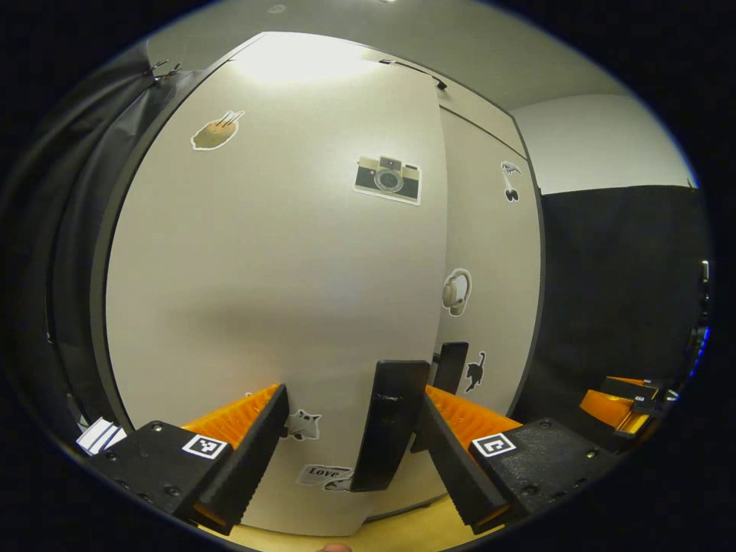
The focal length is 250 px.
Tell me the distance between the cabinet door near x=288, y=229 and pixel x=297, y=290. [mm] Leave out the unit.
41

Could you estimate how far the cabinet door near x=288, y=229 is from the camera? [mm] Leave out the unit.
137

depth from camera for pixel x=209, y=400
[mm] Leave out the unit.
115

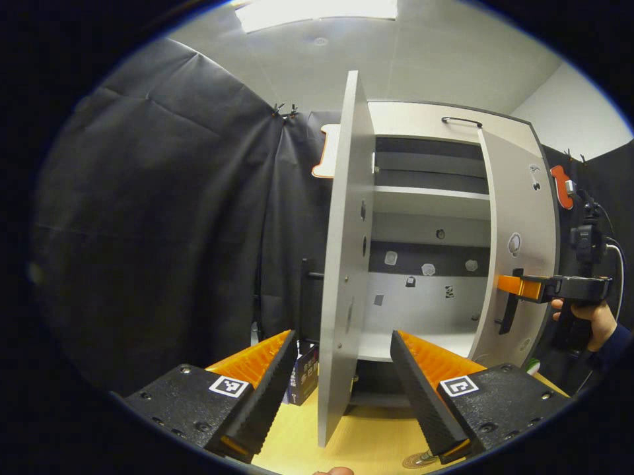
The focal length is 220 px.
Tell me the distance between pixel x=374, y=92 and the dark box near x=304, y=376. [mm] Leave out the unit.
2449

Could you estimate how far pixel x=354, y=195 is from the camera? [mm] Leave out the unit.
235

depth from camera for the dark box near x=304, y=376
[mm] Leave out the unit.
531

